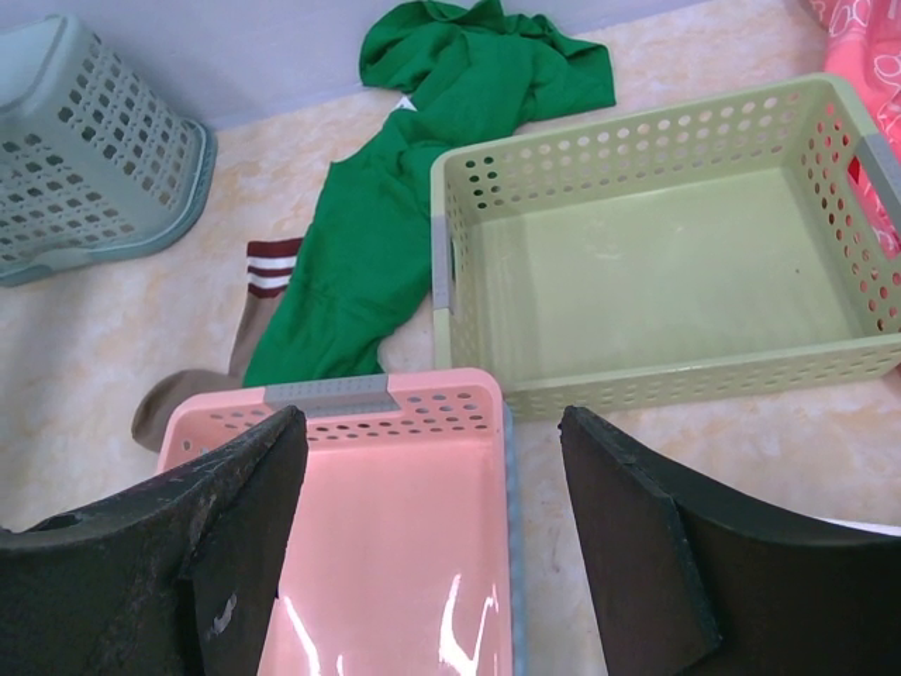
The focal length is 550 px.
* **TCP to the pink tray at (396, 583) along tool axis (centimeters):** 2.7
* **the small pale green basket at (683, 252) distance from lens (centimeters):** 43.1
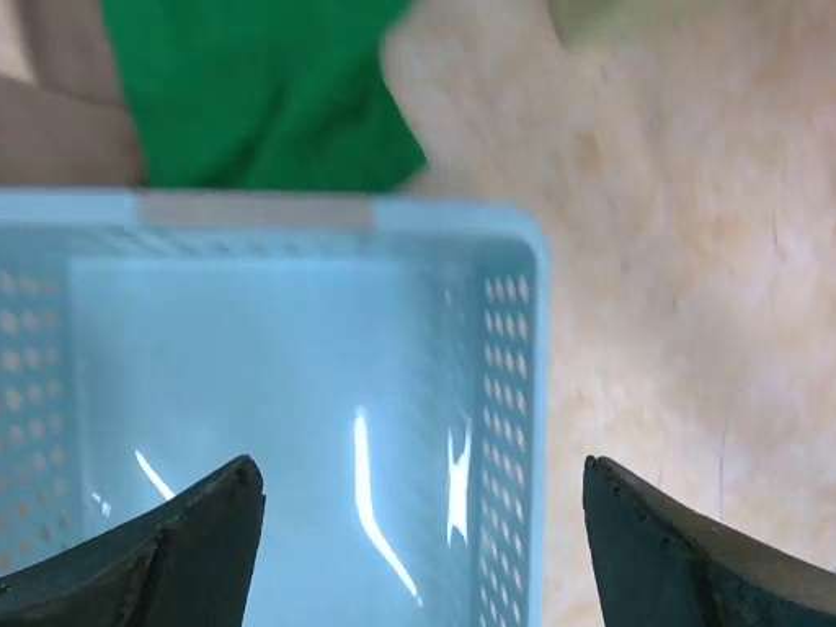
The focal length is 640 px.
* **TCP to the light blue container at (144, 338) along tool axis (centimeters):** 12.9
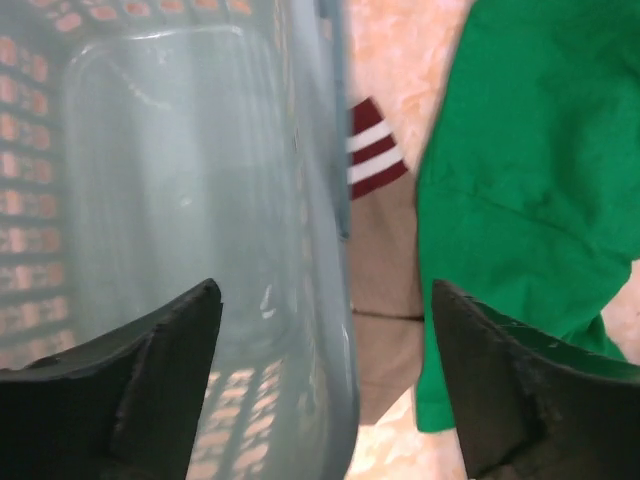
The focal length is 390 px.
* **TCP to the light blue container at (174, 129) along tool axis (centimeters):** 15.7
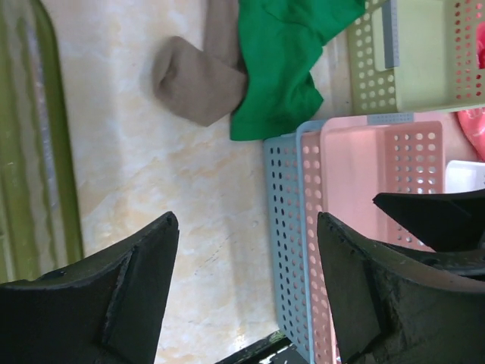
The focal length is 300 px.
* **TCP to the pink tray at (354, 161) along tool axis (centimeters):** 21.2
